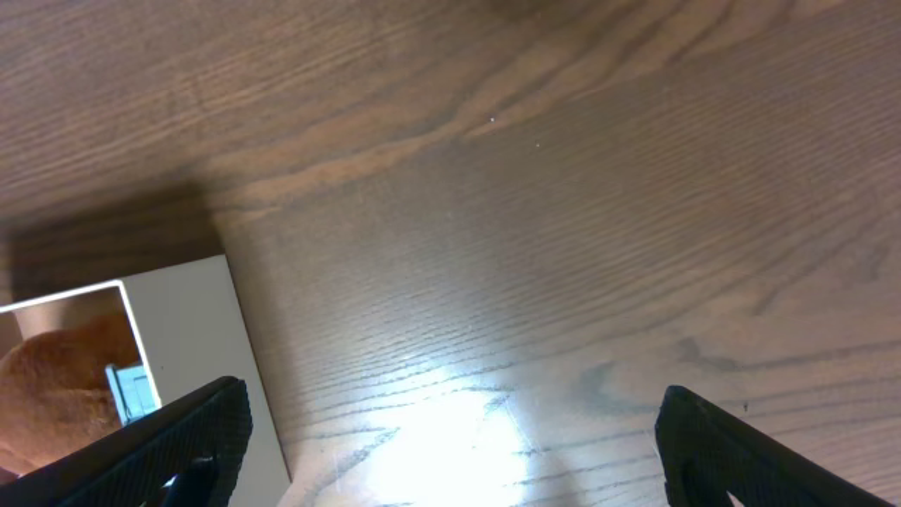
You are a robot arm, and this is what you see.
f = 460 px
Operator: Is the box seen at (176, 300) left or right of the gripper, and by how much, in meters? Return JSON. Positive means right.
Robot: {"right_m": -0.172}
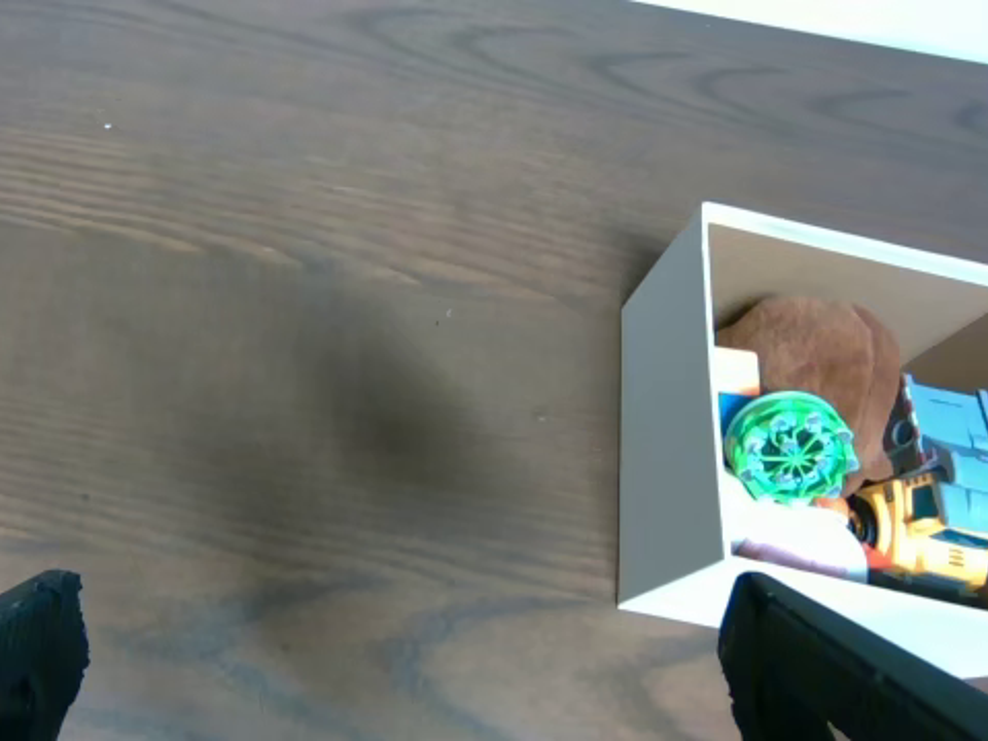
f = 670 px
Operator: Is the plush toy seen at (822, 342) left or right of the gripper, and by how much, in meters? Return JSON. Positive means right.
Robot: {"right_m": 0.211}
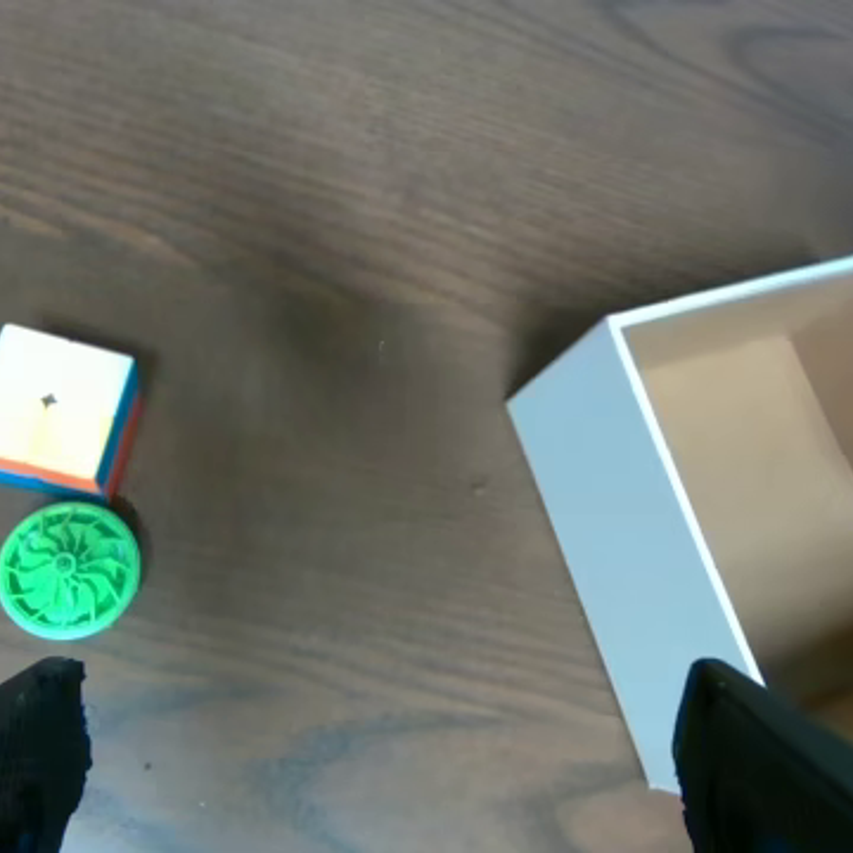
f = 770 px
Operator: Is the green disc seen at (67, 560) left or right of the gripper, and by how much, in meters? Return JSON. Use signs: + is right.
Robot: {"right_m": -0.114}
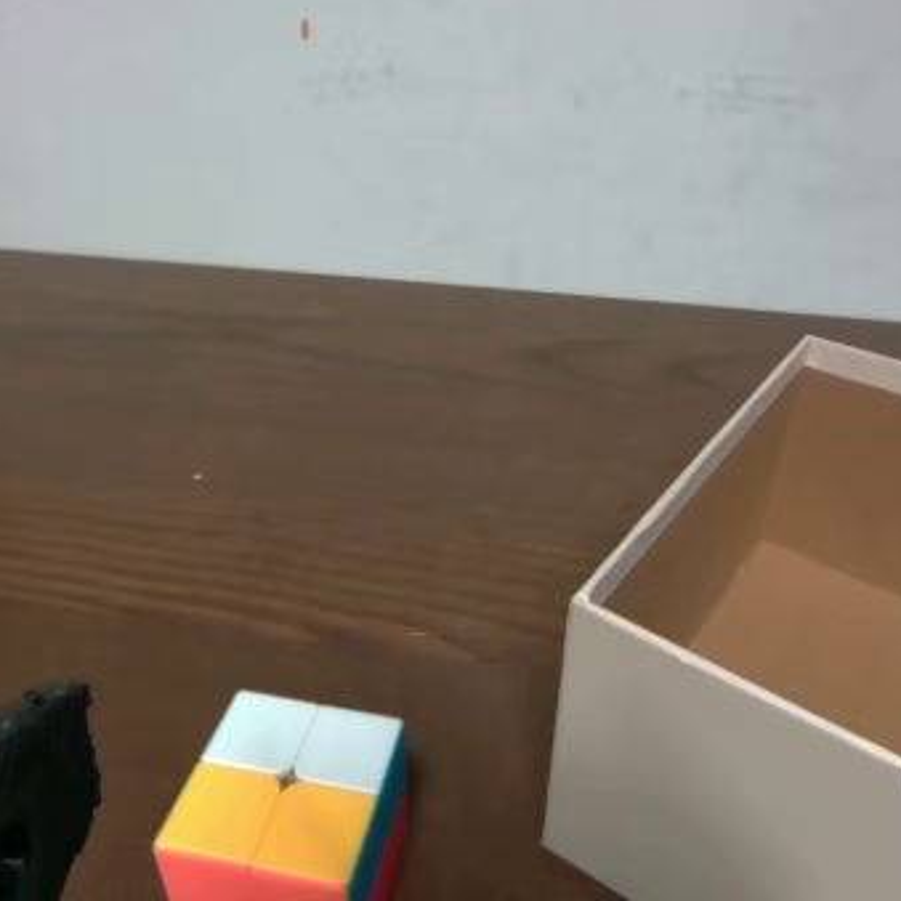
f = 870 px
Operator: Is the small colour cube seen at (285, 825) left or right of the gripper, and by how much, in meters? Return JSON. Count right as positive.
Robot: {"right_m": -0.051}
